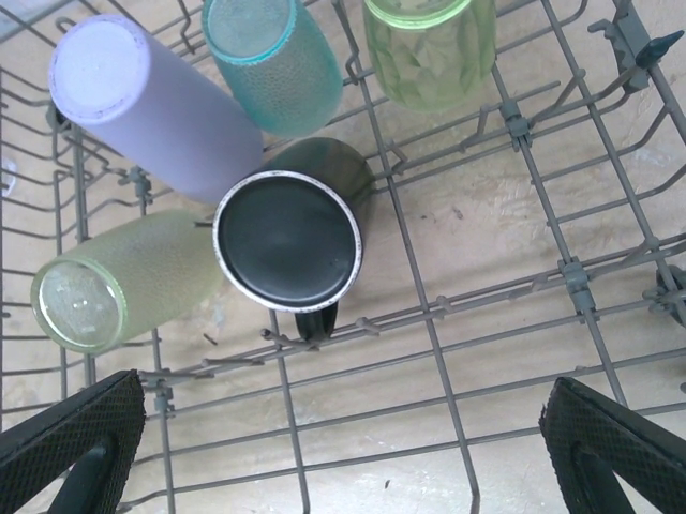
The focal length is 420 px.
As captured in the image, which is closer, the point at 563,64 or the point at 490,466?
the point at 490,466

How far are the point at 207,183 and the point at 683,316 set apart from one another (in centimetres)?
30.4

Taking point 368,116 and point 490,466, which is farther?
point 368,116

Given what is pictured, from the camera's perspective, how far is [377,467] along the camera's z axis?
294mm

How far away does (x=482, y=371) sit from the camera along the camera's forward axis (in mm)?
283

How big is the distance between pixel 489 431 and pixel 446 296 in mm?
93

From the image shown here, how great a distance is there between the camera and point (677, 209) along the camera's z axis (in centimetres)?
26.4

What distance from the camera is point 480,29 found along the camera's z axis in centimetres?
23.0

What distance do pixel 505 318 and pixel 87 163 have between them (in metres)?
0.448

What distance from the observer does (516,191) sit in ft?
0.985

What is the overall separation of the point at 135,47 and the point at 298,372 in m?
0.239

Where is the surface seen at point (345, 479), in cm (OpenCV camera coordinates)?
(0.4, 16.1, 30.0)

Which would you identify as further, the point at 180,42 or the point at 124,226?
the point at 180,42

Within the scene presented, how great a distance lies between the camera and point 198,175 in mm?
292

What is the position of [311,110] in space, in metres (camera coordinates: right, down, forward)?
(-0.020, -0.099, 0.290)

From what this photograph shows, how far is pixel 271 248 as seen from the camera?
0.223m

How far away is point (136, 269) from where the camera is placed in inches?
9.72

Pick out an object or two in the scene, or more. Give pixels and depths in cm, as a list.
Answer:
- teal cup (273, 59): 23.3 cm
- lavender cup (150, 102): 22.3 cm
- dark cup (287, 241): 22.0 cm
- dish rack (578, 278): 23.7 cm
- yellow-green cup (107, 284): 23.0 cm
